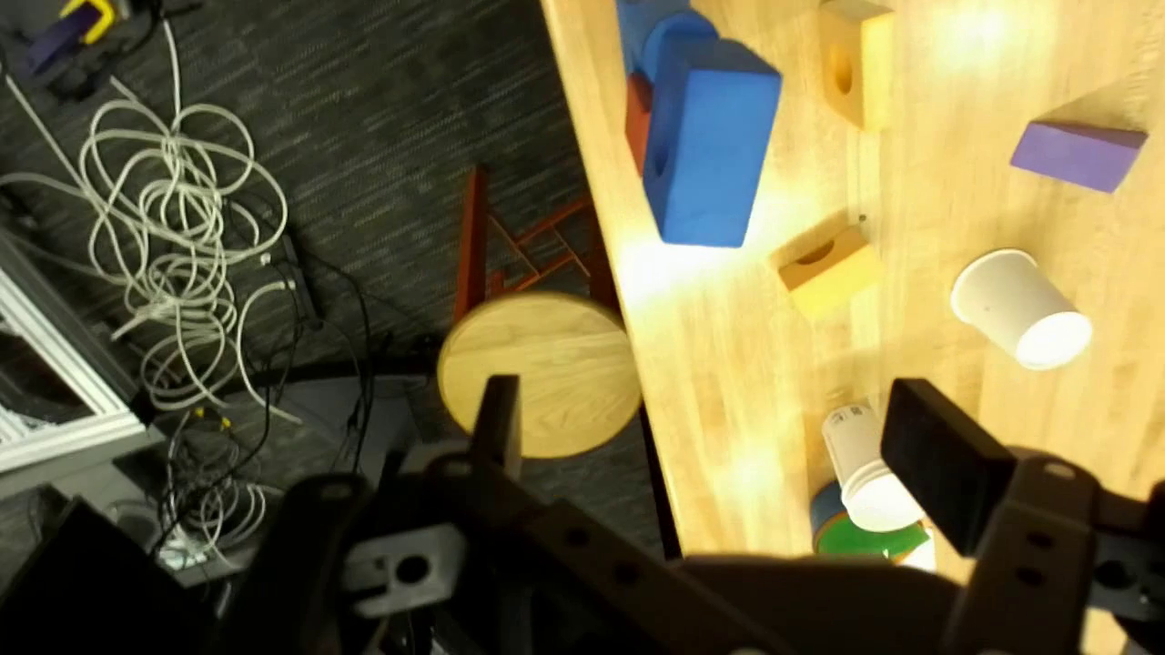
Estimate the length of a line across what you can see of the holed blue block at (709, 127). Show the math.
Actual size ≈ 9.2 cm
Opposite edges: (685, 243), (727, 41)
Size in the image = √((727 - 685)² + (243 - 41)²) = 206 px
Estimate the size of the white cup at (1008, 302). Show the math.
Actual size ≈ 11.9 cm
Opposite edges: (972, 262), (1064, 363)
Size in the image = √((1064 - 972)² + (363 - 262)²) = 137 px
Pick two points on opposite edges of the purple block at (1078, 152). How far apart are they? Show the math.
Actual size ≈ 4.6 cm
Opposite edges: (1070, 181), (1086, 125)
Size in the image = √((1086 - 1070)² + (181 - 125)²) = 58 px
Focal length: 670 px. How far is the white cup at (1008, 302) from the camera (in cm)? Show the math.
Depth = focal length · actual size / size in the image = 670 · 11.9 / 137 = 58.2 cm
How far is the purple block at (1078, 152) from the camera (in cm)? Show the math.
Depth = focal length · actual size / size in the image = 670 · 4.6 / 58 = 53.1 cm
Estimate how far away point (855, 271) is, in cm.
58.2
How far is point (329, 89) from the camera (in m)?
1.428
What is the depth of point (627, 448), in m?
2.135
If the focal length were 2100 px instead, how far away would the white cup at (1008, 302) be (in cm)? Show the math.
Depth = focal length · actual size / size in the image = 2100 · 11.9 / 137 = 182.4 cm
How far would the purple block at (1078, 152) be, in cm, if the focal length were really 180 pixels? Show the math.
Depth = focal length · actual size / size in the image = 180 · 4.6 / 58 = 14.3 cm
